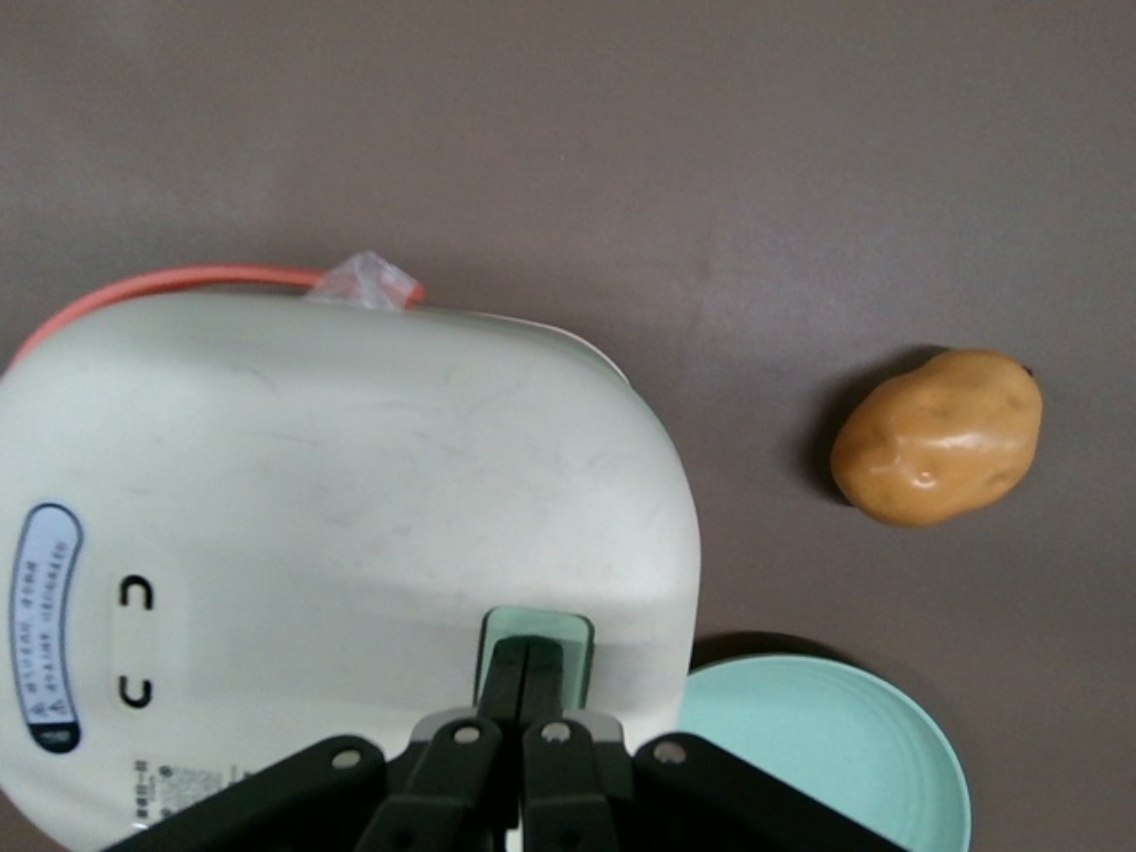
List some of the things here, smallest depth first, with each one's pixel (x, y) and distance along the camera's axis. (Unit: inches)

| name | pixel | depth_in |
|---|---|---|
| white plastic appliance | [240, 533] | 6.0 |
| yellow potato | [943, 439] | 10.9 |
| light turquoise plate | [842, 735] | 13.8 |

